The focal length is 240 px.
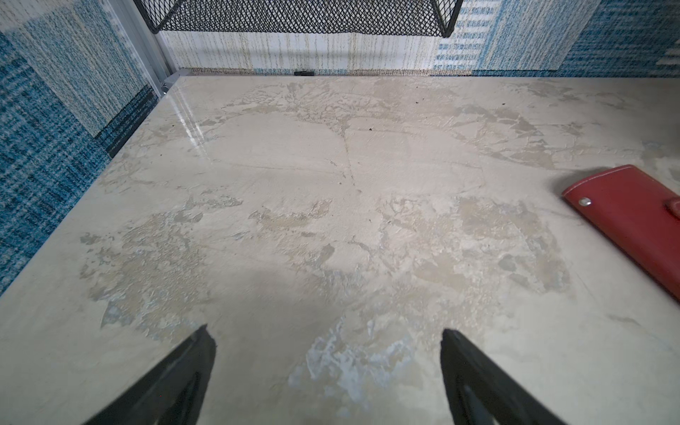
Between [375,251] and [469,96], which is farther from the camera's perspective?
[469,96]

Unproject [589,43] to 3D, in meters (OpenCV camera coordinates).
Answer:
(0.363, -0.216, 0.334)

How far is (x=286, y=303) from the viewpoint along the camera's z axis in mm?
169

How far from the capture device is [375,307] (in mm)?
166

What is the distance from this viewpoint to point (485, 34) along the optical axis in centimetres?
33.6

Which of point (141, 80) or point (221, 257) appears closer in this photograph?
point (221, 257)

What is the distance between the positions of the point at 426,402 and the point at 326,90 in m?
0.339

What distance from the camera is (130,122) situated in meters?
0.339

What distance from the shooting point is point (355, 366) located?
0.478 feet

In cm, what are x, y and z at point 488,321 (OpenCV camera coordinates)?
(10.5, 7.1, 15.9)

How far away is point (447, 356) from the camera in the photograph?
3.58 inches

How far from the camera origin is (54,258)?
19.3cm

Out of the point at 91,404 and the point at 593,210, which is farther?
the point at 593,210

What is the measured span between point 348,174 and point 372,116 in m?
0.101

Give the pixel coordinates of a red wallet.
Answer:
(633, 217)

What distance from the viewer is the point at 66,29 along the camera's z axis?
262 mm

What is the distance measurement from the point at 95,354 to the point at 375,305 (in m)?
0.185

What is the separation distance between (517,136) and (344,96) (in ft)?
0.705
